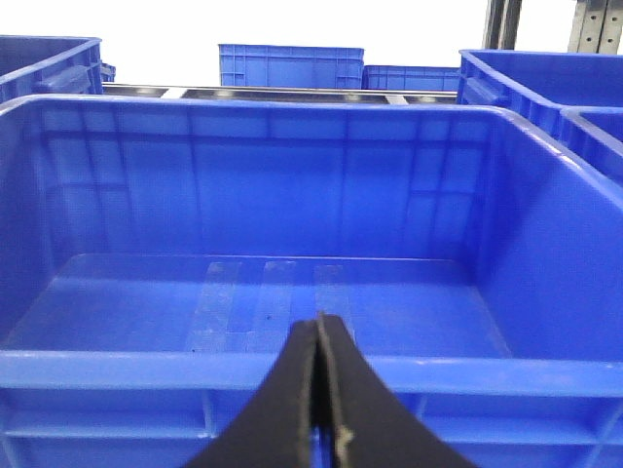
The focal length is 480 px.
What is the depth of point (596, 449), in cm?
18.6
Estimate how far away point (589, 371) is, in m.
0.16
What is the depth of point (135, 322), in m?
0.38
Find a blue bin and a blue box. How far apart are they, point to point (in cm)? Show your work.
Blue bin: pixel (247, 65), depth ≈ 104.6 cm
Blue box: pixel (72, 62), depth ≈ 57.0 cm
Difference across the image ≈ 20.8 cm
Depth difference = 104.6 - 57.0 = 47.6 cm
Distance = √(difference across the image² + depth difference²) = √(20.8² + 47.6²) = 51.9 cm
